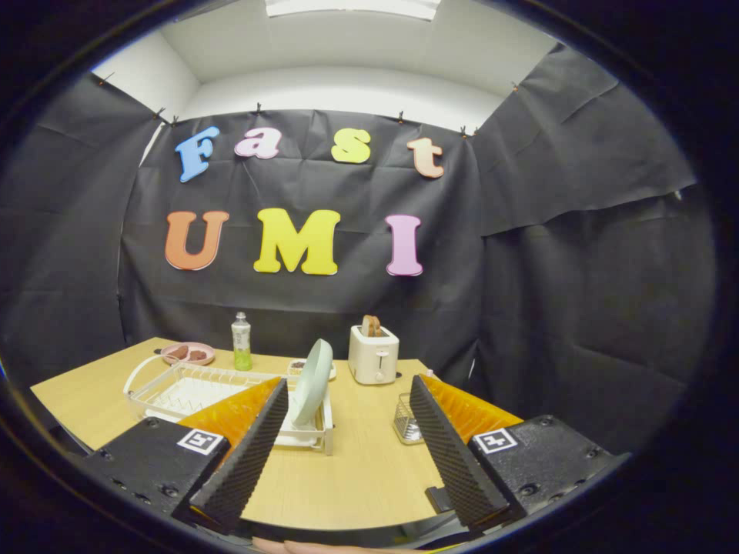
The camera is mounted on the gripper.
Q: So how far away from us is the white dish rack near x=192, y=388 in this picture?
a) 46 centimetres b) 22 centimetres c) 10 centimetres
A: a)
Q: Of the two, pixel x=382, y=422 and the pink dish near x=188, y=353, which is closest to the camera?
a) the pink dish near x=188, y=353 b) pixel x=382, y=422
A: b)
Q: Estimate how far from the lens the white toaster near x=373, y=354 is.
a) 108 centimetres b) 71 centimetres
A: b)
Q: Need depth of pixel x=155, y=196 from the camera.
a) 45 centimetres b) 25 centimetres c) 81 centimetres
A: c)
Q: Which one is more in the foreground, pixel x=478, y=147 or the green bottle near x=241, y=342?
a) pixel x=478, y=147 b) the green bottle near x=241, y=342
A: b)
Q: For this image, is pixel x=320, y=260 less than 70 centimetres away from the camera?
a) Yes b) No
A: b)
